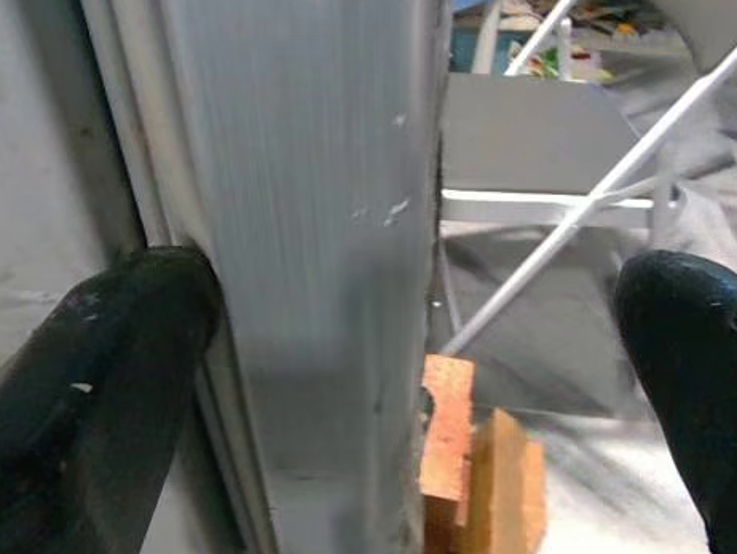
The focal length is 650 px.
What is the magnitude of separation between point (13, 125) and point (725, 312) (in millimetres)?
88

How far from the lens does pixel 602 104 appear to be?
0.953 metres

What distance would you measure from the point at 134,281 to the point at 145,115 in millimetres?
21

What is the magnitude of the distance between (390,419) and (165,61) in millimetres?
76

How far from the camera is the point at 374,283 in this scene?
0.099 meters

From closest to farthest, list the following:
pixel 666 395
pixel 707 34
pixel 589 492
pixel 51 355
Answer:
pixel 51 355 < pixel 666 395 < pixel 707 34 < pixel 589 492

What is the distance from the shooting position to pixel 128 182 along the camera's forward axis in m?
0.092

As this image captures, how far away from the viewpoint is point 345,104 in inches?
3.05

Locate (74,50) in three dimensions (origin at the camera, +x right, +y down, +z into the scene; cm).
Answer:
(-3.7, -2.8, 7.9)

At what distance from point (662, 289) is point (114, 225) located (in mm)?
77

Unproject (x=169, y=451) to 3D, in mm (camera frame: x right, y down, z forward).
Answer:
(-26, 23, 87)

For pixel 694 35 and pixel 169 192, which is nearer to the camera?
pixel 169 192

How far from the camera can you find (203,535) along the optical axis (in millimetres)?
146

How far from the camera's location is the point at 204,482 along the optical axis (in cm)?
13.6

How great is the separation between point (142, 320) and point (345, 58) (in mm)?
39

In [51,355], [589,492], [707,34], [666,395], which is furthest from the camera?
[589,492]

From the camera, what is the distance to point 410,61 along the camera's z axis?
0.076 metres

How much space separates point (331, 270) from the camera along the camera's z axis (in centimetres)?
9.6

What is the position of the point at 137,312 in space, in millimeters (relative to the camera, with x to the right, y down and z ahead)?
(-27, 4, 78)

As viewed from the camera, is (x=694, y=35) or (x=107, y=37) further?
(x=694, y=35)

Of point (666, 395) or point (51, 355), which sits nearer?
point (51, 355)

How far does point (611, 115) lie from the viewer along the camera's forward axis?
36.68 inches

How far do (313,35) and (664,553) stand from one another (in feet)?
3.234
